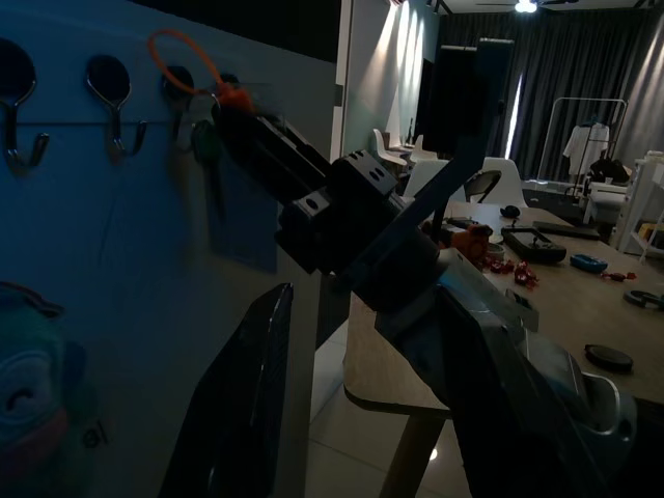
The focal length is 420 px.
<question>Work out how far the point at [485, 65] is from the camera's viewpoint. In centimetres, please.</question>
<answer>Looks like 16.3 centimetres.</answer>
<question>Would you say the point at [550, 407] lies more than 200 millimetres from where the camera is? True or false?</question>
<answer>False.</answer>
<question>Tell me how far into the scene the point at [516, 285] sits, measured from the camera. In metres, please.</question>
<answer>It's 0.822 metres away.</answer>
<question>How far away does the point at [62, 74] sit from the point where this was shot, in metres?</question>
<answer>About 0.178 metres from the camera.</answer>
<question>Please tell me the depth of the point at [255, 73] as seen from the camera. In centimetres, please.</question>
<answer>The camera is 29.0 centimetres from the point at [255, 73].</answer>
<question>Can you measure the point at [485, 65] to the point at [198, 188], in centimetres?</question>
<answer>Somewhere around 17.5 centimetres.</answer>
